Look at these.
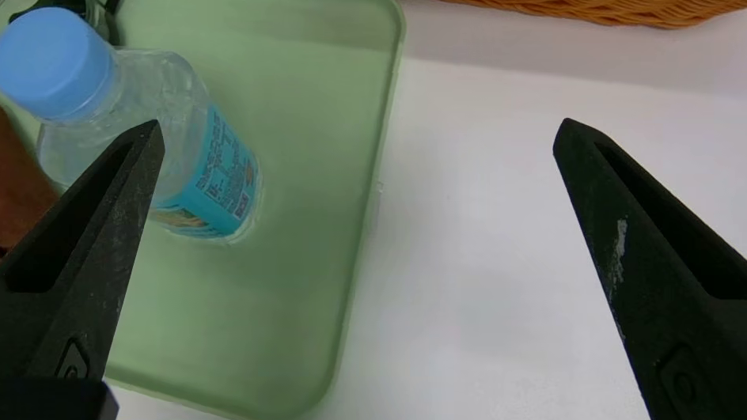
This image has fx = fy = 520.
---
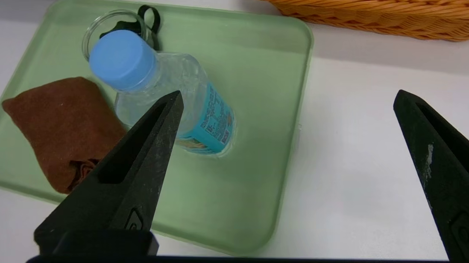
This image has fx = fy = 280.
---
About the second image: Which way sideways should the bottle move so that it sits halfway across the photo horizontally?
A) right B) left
A)
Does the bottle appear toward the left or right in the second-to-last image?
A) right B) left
B)
